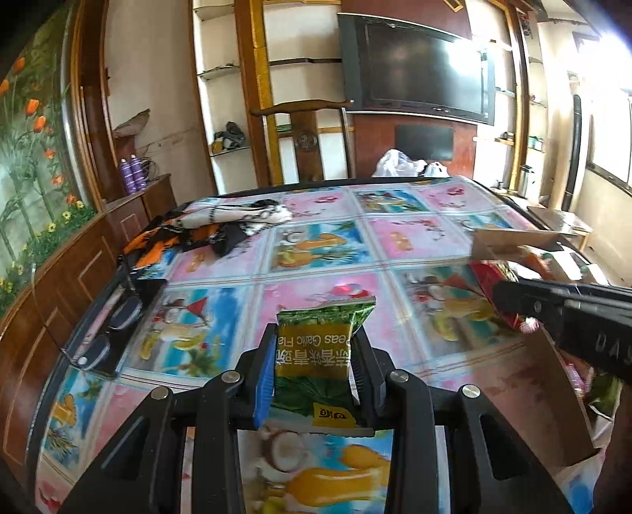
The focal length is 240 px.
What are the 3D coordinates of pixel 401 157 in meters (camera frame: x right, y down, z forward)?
(0.565, -0.707, 1.405)

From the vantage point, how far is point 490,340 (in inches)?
6.93

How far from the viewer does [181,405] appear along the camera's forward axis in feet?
0.213

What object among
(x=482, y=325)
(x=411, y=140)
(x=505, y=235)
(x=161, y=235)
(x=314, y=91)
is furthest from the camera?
(x=411, y=140)

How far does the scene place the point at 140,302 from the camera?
0.801ft

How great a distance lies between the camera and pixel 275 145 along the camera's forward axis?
131.7cm

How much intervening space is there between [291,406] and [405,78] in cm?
167.1

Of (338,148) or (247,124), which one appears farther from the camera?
(338,148)

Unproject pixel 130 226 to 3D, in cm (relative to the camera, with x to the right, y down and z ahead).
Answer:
(-101.8, -22.2, 105.0)

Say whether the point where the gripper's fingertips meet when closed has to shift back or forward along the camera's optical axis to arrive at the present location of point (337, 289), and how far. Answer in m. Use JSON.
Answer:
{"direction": "forward", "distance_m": 0.127}

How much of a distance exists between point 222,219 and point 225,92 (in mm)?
1288

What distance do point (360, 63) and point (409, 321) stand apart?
4.814 feet

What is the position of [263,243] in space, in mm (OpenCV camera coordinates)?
(-77, -34, 357)

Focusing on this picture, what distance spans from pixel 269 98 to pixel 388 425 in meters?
1.523

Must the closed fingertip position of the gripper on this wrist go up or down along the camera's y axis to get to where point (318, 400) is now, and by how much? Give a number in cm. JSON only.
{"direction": "down", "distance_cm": 1.8}

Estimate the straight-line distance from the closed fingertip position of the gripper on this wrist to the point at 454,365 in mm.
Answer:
129

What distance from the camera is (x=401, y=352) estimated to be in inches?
7.26

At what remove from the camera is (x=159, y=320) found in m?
0.238

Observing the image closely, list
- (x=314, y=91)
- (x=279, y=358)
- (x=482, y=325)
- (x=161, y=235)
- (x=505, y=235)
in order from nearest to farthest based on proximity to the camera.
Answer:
(x=279, y=358)
(x=482, y=325)
(x=505, y=235)
(x=161, y=235)
(x=314, y=91)

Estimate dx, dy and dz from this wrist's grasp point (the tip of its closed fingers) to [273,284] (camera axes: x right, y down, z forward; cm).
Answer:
(-4.7, -1.4, 14.5)

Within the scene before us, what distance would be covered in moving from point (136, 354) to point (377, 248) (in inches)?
12.67

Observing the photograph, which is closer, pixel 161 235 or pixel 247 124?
pixel 161 235

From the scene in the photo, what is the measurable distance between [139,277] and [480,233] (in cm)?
49.5

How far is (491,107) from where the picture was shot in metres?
1.178

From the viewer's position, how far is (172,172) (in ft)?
4.494

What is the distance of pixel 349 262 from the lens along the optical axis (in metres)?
0.298

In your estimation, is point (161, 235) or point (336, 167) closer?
point (161, 235)
